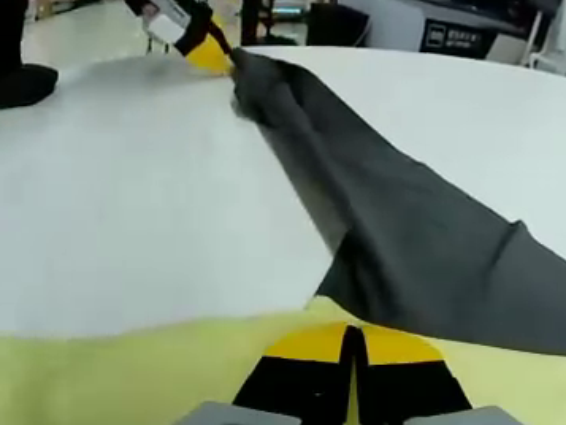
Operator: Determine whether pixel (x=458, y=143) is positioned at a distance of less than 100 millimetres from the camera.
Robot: No.
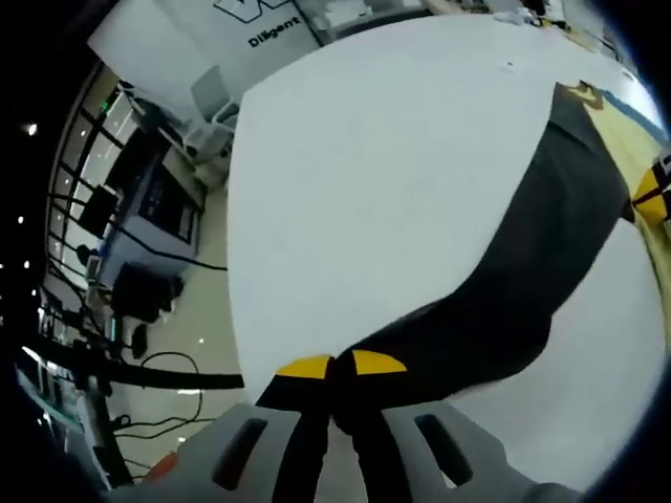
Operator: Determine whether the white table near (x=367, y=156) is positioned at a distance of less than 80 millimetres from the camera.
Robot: No.
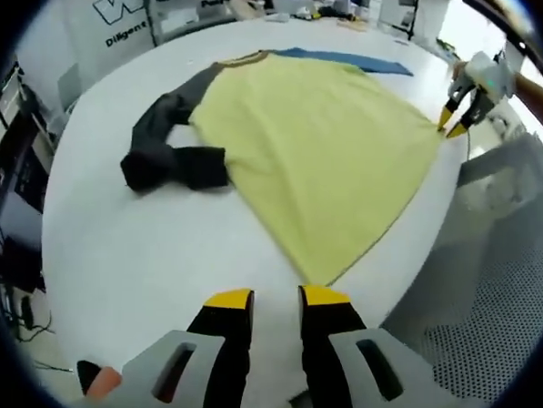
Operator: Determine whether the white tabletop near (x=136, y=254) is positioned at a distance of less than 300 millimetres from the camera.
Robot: Yes.
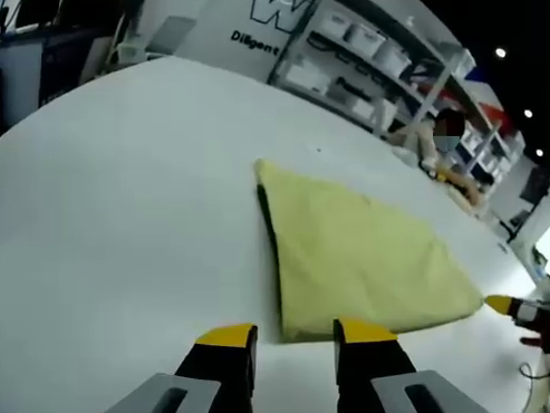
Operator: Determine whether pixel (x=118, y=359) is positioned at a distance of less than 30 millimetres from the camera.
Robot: No.
